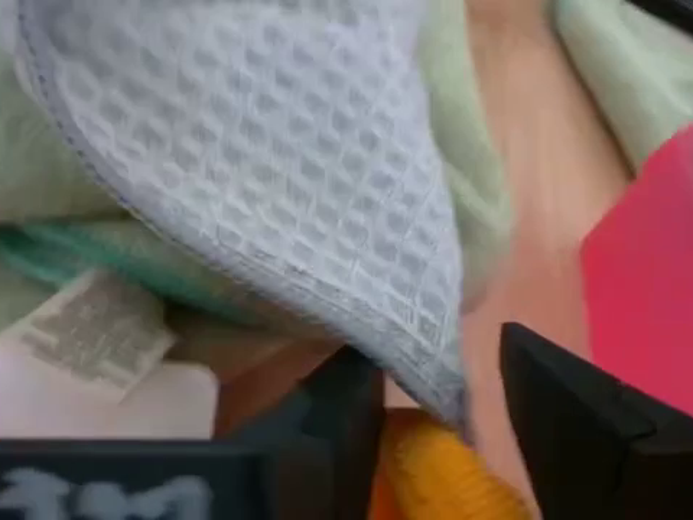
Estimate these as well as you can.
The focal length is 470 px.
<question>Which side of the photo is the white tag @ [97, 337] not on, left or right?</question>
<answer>right</answer>
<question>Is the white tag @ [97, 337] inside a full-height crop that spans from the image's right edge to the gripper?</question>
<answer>no</answer>
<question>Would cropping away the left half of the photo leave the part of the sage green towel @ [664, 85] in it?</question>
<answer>yes</answer>
